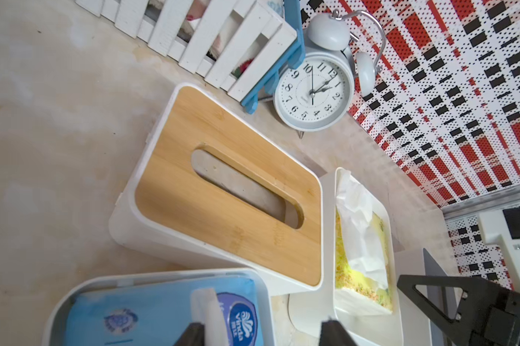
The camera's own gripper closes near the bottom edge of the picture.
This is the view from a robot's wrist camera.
In the gripper's camera frame: up or down to point at the blue pack at x=147, y=345?
The answer is down.

Side offset from my fingertips to the white tuft at x=210, y=322?
Estimate: 19 mm to the left.

In the tool frame, what's the up-or-down component of the offset to the white tuft at x=210, y=322 from the tool axis?
Go 9 mm up.

Is the blue pack at x=147, y=345 left or right of the gripper, and by how much?
My estimate is 56 mm to the left.

